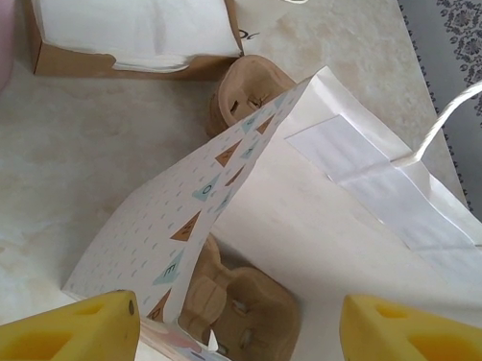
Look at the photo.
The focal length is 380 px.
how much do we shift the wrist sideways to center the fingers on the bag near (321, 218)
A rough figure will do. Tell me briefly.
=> 5 centimeters right or so.
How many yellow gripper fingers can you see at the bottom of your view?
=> Two fingers
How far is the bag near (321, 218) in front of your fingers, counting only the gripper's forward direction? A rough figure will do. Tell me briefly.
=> 15 centimeters more.
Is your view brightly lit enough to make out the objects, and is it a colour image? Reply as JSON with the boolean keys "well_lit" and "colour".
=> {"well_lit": true, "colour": true}
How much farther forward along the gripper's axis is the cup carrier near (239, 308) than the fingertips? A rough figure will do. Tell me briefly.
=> 22 centimeters forward.
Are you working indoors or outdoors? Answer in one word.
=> Indoors
